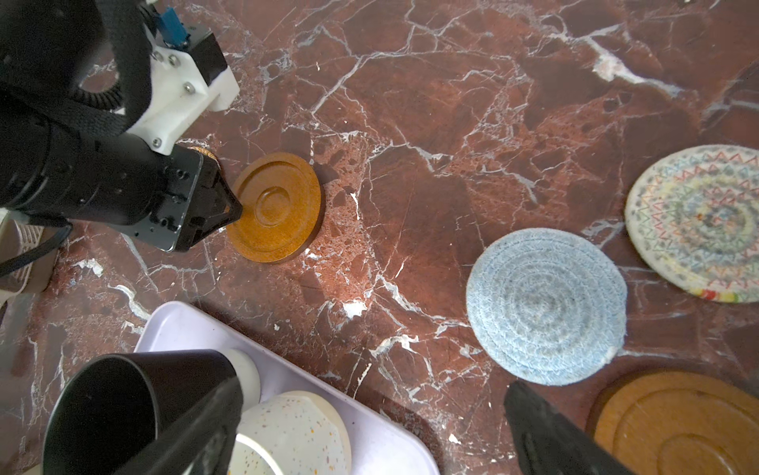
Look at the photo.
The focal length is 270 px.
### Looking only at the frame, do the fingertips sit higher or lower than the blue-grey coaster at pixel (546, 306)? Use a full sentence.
In the frame, the fingertips appear lower than the blue-grey coaster at pixel (546, 306).

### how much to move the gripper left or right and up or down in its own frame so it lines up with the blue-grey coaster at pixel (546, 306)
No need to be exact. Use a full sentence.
The alignment correction needed for the blue-grey coaster at pixel (546, 306) in the gripper's frame is 13 cm to the right and 4 cm down.

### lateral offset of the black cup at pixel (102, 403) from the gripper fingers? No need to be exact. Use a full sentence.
In the left-right direction, the black cup at pixel (102, 403) is displaced from the claw by 18 cm to the left.

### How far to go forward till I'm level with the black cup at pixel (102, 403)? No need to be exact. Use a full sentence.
To be level with the black cup at pixel (102, 403), the gripper must still advance 6 cm.

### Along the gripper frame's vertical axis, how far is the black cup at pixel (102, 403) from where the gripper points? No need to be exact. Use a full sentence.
The TCP, moving up or down in the tool frame to center on the black cup at pixel (102, 403), needs to go 9 cm down.

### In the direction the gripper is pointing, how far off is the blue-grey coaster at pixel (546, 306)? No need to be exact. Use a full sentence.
For the fingertips to be even with the blue-grey coaster at pixel (546, 306), the arm must advance 9 cm.

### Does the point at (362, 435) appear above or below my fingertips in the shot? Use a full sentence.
In the shot, the point at (362, 435) is below the fingertips.

